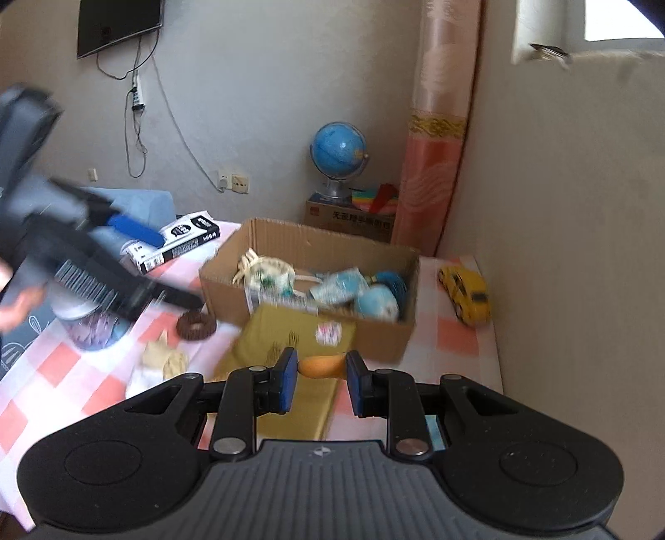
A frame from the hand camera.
(1) What's the depth to the spot at (131,225)?
Solution: ~8.7 inches
(2) What distance is the spot at (155,332) from the camera at?
Solution: ~12.8 inches
(3) Between the spot at (373,86) and the spot at (257,307), what's closest to the camera?
Solution: the spot at (257,307)
(4) Need depth of the spot at (238,84) from the camera.
Solution: ~42.6 inches
